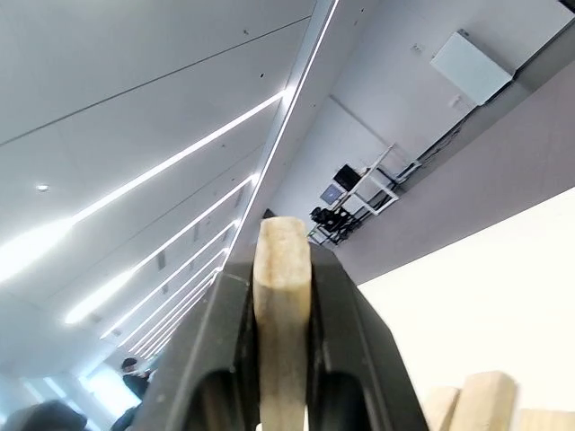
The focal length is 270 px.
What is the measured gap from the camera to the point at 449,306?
37.0 centimetres

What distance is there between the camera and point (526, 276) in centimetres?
29.8

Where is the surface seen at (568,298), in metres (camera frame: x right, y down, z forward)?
(0.251, 0.062, 0.240)

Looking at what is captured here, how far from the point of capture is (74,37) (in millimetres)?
1562

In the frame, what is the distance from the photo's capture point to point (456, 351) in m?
0.305

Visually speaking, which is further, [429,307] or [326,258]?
[429,307]

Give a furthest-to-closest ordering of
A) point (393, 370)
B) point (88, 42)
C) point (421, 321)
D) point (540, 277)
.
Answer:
1. point (88, 42)
2. point (421, 321)
3. point (540, 277)
4. point (393, 370)

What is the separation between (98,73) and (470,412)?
96.14 inches

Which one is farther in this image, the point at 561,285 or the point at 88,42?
the point at 88,42

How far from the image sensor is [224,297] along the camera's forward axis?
6.5cm

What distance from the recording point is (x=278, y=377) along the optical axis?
0.228ft

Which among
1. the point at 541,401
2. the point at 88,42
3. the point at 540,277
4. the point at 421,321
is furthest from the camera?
the point at 88,42

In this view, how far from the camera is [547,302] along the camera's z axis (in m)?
0.255

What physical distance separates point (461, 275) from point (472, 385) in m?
0.202

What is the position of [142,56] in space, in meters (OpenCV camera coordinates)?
(-1.044, -1.246, 1.960)

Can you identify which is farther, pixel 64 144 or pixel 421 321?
pixel 64 144

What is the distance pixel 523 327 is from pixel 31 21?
2227 mm

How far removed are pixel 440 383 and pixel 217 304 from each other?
0.326 m

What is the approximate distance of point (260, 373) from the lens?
2.73 inches

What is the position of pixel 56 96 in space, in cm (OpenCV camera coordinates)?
(-146.9, -84.2, 171.4)

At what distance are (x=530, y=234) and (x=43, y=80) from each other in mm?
2339

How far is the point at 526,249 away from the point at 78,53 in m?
2.315

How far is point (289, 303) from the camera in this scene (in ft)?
0.213
